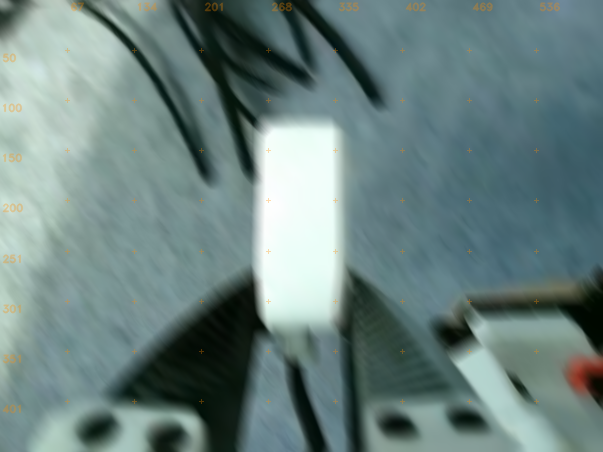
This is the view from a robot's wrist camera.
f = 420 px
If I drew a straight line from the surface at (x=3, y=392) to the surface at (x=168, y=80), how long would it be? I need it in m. 0.229 metres
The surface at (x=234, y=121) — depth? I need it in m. 0.176 metres
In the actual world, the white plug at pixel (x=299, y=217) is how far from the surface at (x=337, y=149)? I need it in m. 0.020 metres
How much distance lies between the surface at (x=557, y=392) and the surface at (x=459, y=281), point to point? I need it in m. 0.082 metres
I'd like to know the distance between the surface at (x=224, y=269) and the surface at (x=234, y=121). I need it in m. 0.084 metres
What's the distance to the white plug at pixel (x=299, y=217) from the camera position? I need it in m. 0.106 metres
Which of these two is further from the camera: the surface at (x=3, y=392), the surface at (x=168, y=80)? the surface at (x=3, y=392)
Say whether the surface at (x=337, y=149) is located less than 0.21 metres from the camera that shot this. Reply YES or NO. YES
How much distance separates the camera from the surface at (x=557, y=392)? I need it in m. 0.233 metres
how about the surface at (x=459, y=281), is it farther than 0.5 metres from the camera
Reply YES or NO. NO
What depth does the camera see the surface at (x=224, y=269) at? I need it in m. 0.225 metres
